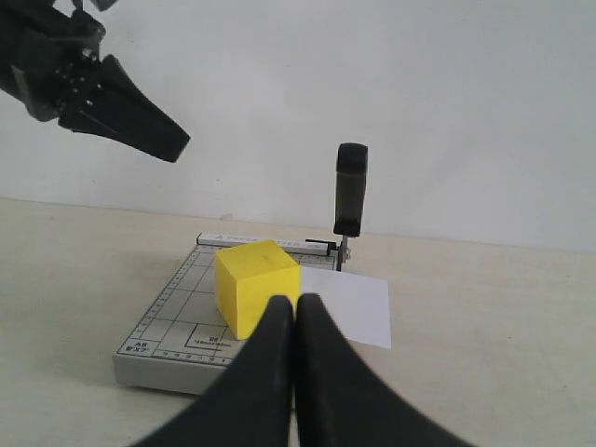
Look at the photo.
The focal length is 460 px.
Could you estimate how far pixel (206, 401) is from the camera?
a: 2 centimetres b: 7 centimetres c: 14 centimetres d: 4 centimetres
b
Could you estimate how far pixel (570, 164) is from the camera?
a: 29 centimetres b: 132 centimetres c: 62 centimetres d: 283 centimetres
c
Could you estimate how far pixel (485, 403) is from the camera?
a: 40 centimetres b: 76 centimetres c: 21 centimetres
a
